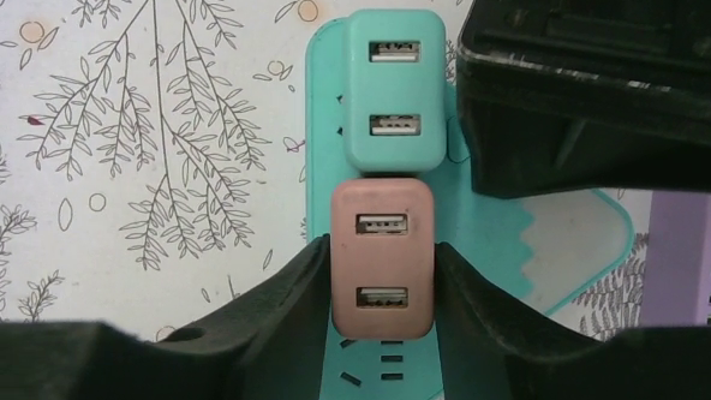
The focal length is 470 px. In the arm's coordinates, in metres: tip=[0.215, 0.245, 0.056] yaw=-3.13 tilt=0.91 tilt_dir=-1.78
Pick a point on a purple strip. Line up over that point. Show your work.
Purple strip: pixel (709, 252)
Spot straight below the gripper: (381, 251)
Error right in the image ≈ 0.152 m
Error up in the image ≈ -0.006 m
Image right, in the arm's axes = (cos(yaw), sin(yaw)) = (cos(-3.13), sin(-3.13)) = (-1.000, -0.012)
Image up, in the arm's axes = (-sin(yaw), cos(yaw)) = (0.012, -1.000)
Move = error right × image right + error up × image up = 0.152 × (-1.000, -0.012) + (-0.006) × (0.012, -1.000) = (-0.152, 0.004) m
Target = tip + move = (0.215, 0.245) + (-0.152, 0.004) = (0.063, 0.249) m
Distance to move = √((-0.152)² + 0.004²) = 0.152 m
Lined up already (within 0.02 m)? 0.152 ≥ 0.02, so no
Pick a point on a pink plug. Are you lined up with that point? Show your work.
Pink plug: pixel (382, 258)
Spot straight below the gripper: (381, 251)
Error right in the image ≈ -0.008 m
Error up in the image ≈ 0.002 m
Image right, in the arm's axes = (cos(yaw), sin(yaw)) = (cos(-3.13), sin(-3.13)) = (-1.000, -0.012)
Image up, in the arm's axes = (-sin(yaw), cos(yaw)) = (0.012, -1.000)
Move = error right × image right + error up × image up = -0.008 × (-1.000, -0.012) + 0.002 × (0.012, -1.000) = (0.008, -0.002) m
Target = tip + move = (0.215, 0.245) + (0.008, -0.002) = (0.223, 0.243) m
Distance to move = √(0.008² + (-0.002)²) = 0.008 m
Lined up (within 0.02 m)? 0.008 < 0.02, so yes
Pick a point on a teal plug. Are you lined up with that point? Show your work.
Teal plug: pixel (394, 90)
Spot straight below the gripper: (381, 251)
Error right in the image ≈ -0.006 m (as if seen from straight overhead; perspective puts the point's pixel right of the landing spot)
Error up in the image ≈ 0.043 m
Image right, in the arm's axes = (cos(yaw), sin(yaw)) = (cos(-3.13), sin(-3.13)) = (-1.000, -0.012)
Image up, in the arm's axes = (-sin(yaw), cos(yaw)) = (0.012, -1.000)
Move = error right × image right + error up × image up = -0.006 × (-1.000, -0.012) + 0.043 × (0.012, -1.000) = (0.007, -0.043) m
Target = tip + move = (0.215, 0.245) + (0.007, -0.043) = (0.222, 0.202) m
Distance to move = √(0.007² + (-0.043)²) = 0.044 m
Lined up (within 0.02 m)? 0.044 ≥ 0.02, so no
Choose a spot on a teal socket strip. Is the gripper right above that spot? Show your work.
Teal socket strip: pixel (322, 120)
Spot straight below the gripper: (381, 251)
Error right in the image ≈ -0.015 m
Error up in the image ≈ 0.044 m
Image right, in the arm's axes = (cos(yaw), sin(yaw)) = (cos(-3.13), sin(-3.13)) = (-1.000, -0.012)
Image up, in the arm's axes = (-sin(yaw), cos(yaw)) = (0.012, -1.000)
Move = error right × image right + error up × image up = -0.015 × (-1.000, -0.012) + 0.044 × (0.012, -1.000) = (0.016, -0.044) m
Target = tip + move = (0.215, 0.245) + (0.016, -0.044) = (0.231, 0.201) m
Distance to move = √(0.016² + (-0.044)²) = 0.047 m
Lined up (within 0.02 m)? 0.047 ≥ 0.02, so no
